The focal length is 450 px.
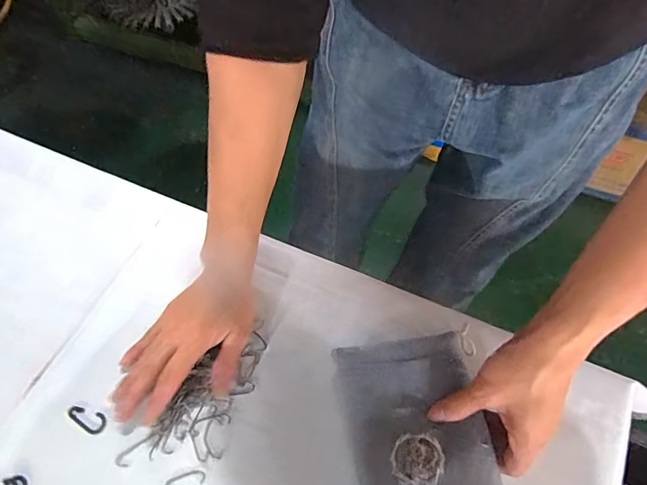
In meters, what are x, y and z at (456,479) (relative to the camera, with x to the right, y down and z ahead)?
(0.099, 0.179, 0.331)

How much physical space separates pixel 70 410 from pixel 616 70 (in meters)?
0.57

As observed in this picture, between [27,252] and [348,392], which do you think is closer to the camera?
[348,392]

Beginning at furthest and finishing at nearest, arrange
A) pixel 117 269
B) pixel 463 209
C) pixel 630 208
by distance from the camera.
pixel 463 209 > pixel 117 269 > pixel 630 208

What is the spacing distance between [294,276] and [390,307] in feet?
0.33

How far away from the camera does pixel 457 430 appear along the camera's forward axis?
1.153 feet

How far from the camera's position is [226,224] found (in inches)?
15.36

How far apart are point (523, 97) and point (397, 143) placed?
0.499 feet

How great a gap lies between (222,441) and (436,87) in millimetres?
404

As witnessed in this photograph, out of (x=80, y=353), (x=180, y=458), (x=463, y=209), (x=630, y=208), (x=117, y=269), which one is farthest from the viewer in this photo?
(x=463, y=209)

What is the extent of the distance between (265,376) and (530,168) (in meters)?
0.36

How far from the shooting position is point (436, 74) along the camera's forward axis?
45.7 centimetres

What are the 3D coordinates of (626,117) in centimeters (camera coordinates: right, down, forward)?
(28.9, -11.8, 46.9)

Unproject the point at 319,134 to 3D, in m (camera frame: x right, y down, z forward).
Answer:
(-0.008, -0.132, 0.575)

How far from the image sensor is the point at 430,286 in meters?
0.75

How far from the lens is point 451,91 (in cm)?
47.7

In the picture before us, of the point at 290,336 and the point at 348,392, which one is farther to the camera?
the point at 290,336

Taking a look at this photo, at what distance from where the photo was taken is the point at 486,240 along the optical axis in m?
0.62

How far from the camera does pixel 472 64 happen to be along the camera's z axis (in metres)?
0.41

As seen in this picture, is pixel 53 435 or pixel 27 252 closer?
pixel 53 435

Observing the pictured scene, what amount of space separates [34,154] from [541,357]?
0.57 meters

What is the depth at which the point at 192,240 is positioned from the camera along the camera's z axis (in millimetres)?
475

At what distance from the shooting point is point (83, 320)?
41.9 centimetres
